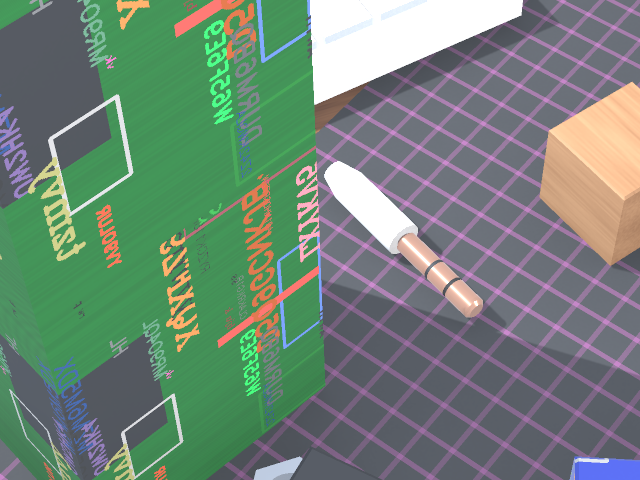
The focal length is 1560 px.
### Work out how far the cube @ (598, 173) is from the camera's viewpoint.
40.7 cm

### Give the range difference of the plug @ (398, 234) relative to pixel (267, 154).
10.6 cm

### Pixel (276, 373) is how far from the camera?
37.9 cm

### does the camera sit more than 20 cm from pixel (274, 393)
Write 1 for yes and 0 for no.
1

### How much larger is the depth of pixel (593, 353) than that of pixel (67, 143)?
13.9 cm

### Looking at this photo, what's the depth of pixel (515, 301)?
41.9 cm

